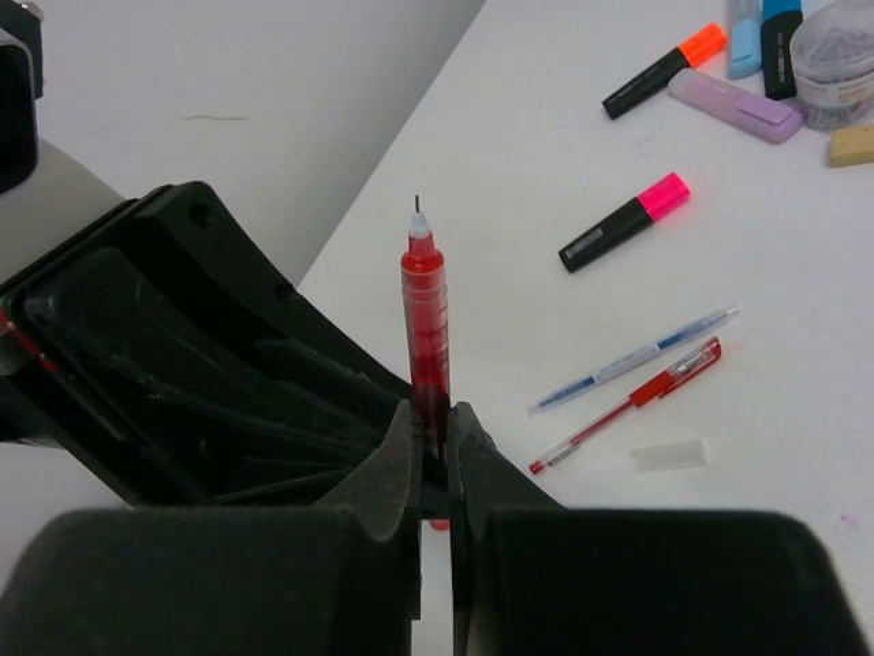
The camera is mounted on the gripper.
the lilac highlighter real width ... 1 inch
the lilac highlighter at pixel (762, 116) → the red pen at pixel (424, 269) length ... 15 inches
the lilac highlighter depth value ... 15 inches
